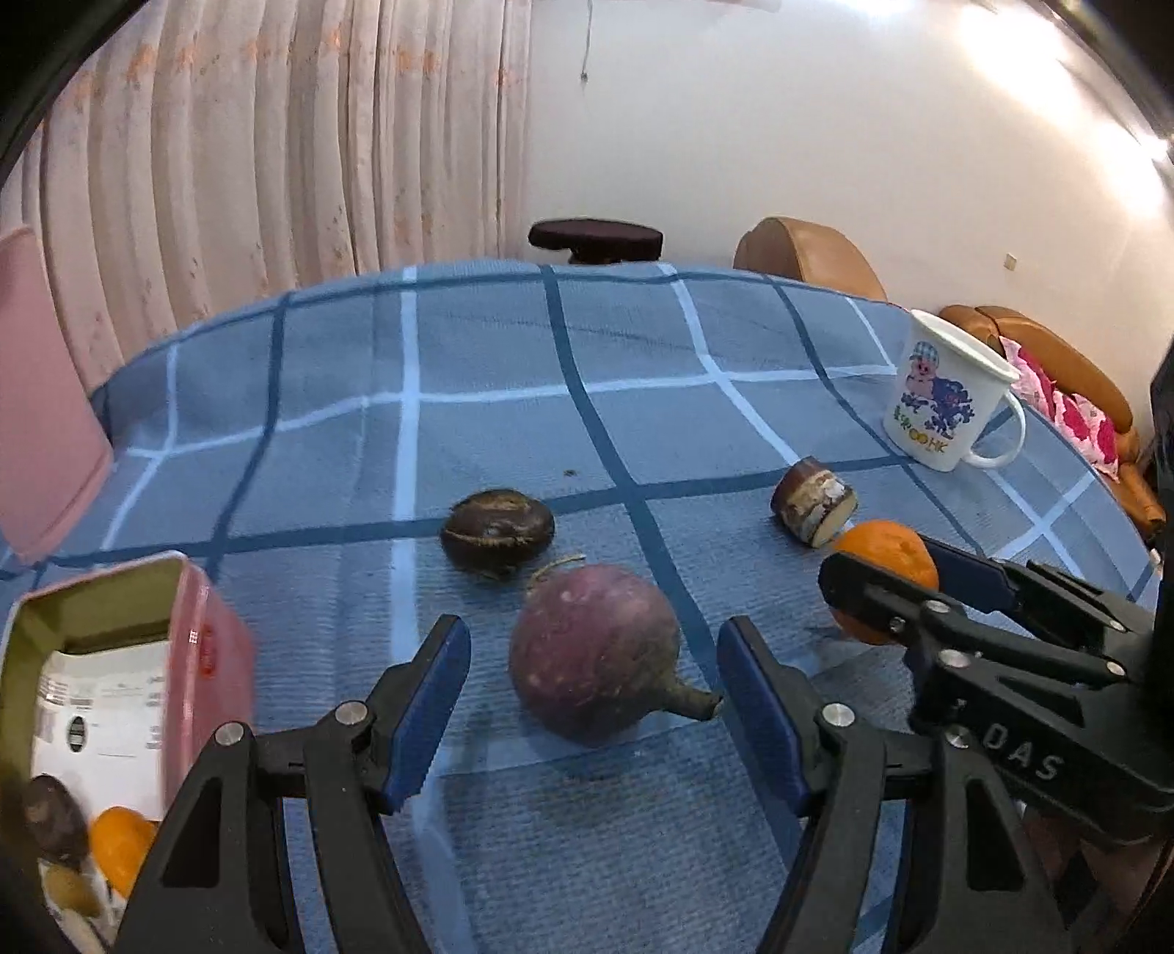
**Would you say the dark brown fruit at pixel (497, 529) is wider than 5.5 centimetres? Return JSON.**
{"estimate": false}

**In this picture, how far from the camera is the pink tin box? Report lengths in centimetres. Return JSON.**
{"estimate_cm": 10.5}

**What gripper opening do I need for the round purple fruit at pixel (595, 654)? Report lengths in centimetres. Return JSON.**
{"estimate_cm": 4.8}

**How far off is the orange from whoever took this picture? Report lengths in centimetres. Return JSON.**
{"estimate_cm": 12.9}

